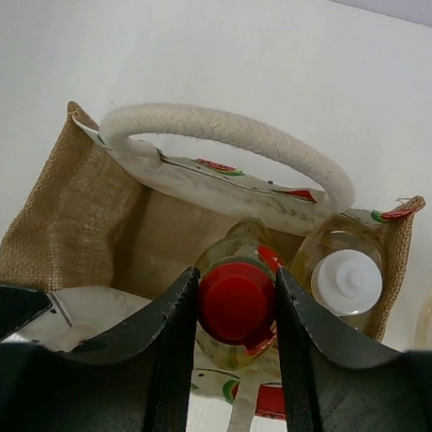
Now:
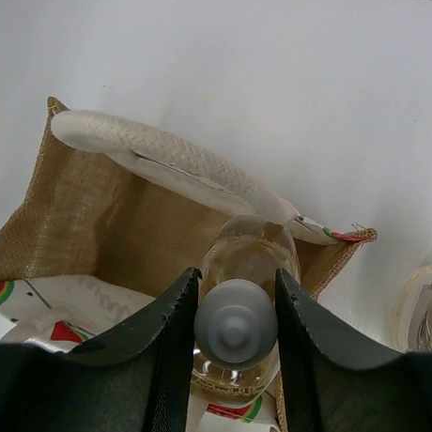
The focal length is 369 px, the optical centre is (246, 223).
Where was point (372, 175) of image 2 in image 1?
[387, 190]
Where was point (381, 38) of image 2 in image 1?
[390, 58]
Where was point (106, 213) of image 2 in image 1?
[117, 226]
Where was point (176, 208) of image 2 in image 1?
[188, 222]
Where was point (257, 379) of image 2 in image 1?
hidden
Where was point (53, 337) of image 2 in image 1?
hidden
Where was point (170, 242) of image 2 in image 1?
[182, 259]
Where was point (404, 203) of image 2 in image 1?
[420, 218]
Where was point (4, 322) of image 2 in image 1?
hidden
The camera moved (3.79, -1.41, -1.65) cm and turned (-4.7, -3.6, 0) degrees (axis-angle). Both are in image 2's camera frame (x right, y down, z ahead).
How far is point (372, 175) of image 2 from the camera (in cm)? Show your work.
Match in image 1: (387, 190)
Lens distortion: small
Without the rotation = (387, 190) rotated by (4.7, 3.6, 0) degrees = (416, 158)
Shift in x = 416 - 372 = 44 px
Pixels from centre = 416 - 246 = 170 px
Depth = (focal length × move right - pixels from centre × move ahead) / shift = (369 × 3.79 - 170 × (-1.65)) / 44 = (1398.51 - (-280.5)) / 44 = 1679.01 / 44 = 38.2 cm
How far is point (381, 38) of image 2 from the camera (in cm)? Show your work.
Match in image 1: (390, 58)
Lens distortion: small
Without the rotation = (390, 58) rotated by (4.7, 3.6, 0) degrees = (424, 15)
Shift in x = 424 - 381 = 43 px
Pixels from centre = 424 - 246 = 178 px
Depth = (focal length × move right - pixels from centre × move ahead) / shift = (369 × 3.79 - 178 × (-1.65)) / 43 = (1398.51 - (-293.7)) / 43 = 1692.21 / 43 = 39.4 cm
